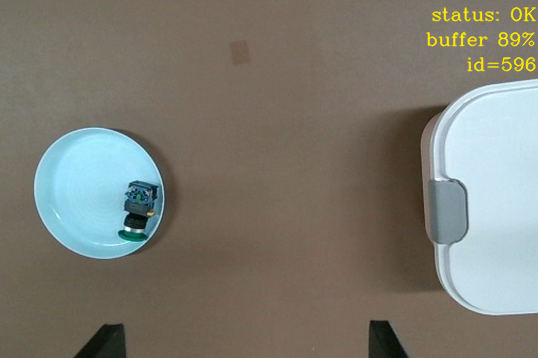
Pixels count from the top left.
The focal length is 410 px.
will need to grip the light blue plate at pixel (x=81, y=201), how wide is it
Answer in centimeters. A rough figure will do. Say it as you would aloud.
Nineteen centimetres

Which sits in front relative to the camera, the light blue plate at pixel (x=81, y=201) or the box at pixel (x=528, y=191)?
The box

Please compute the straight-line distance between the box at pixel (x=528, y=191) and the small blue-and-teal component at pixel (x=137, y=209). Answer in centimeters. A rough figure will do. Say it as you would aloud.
Forty-six centimetres

